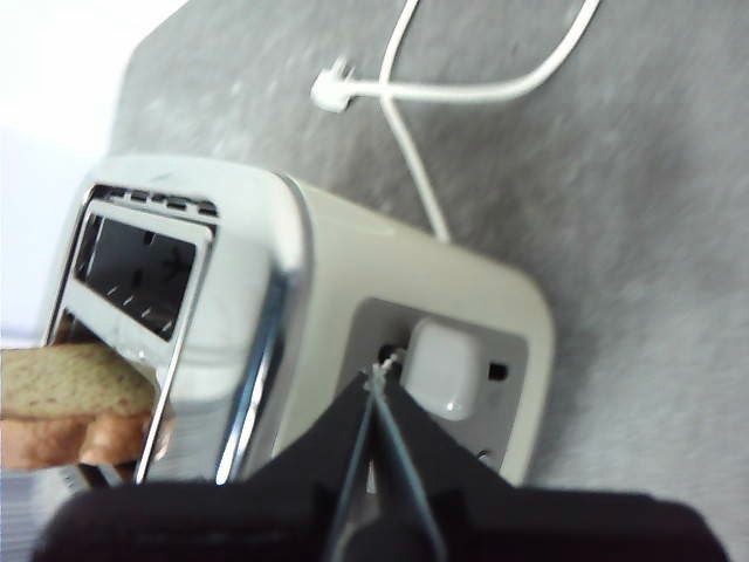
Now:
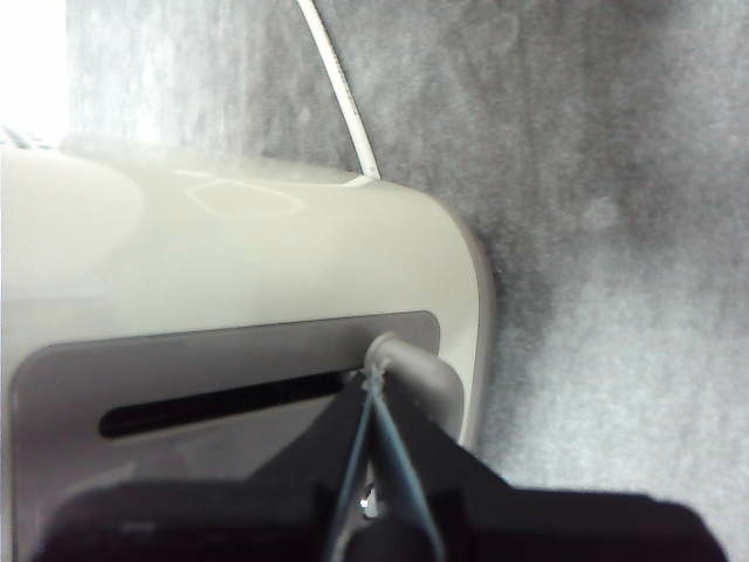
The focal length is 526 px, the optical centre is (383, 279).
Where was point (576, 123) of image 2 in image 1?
[614, 233]
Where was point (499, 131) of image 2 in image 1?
[556, 233]
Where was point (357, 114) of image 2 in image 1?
[437, 211]
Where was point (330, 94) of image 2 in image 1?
[413, 195]
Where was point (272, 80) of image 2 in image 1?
[358, 179]
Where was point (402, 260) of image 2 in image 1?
[506, 299]
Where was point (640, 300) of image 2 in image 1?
[656, 348]
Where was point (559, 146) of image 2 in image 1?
[601, 247]
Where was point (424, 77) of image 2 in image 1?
[498, 192]
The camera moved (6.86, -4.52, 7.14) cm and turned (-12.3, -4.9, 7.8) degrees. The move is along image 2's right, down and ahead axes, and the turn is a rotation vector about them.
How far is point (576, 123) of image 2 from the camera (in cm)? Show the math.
Match in image 1: (614, 233)
Lens distortion: small
With the camera's turn undone = (614, 233) rotated by (12.3, 4.9, -7.8) degrees = (666, 73)
Shift in x = 666 - 576 = 90 px
Pixels from centre = 666 - 383 = 283 px
Depth = (focal length × move right - pixels from centre × move ahead) / shift = (526 × 6.86 - 283 × 7.14) / 90 = (3608.36 - 2020.62) / 90 = 1587.74 / 90 = 17.6 cm
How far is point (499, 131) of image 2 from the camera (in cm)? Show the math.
Match in image 1: (556, 233)
Lens distortion: small
With the camera's turn undone = (556, 233) rotated by (12.3, 4.9, -7.8) degrees = (601, 83)
Shift in x = 601 - 499 = 102 px
Pixels from centre = 601 - 383 = 218 px
Depth = (focal length × move right - pixels from centre × move ahead) / shift = (526 × 6.86 - 218 × 7.14) / 102 = (3608.36 - 1556.52) / 102 = 2051.84 / 102 = 20.1 cm
